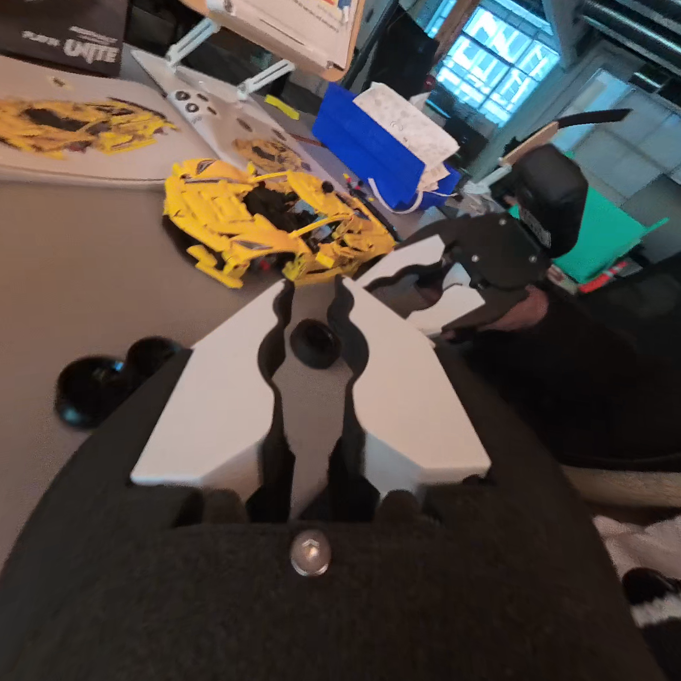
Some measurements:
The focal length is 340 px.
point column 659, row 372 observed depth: 41 centimeters
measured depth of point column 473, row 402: 8 centimeters
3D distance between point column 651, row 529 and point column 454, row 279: 31 centimeters
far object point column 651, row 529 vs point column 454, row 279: point column 651, row 529
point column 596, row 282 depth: 155 centimeters
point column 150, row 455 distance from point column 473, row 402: 7 centimeters
